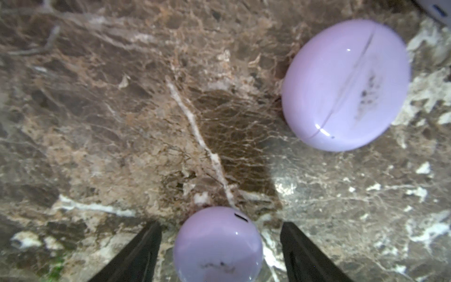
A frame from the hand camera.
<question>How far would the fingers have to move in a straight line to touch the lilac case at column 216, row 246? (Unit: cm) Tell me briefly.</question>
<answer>It's 2 centimetres.</answer>
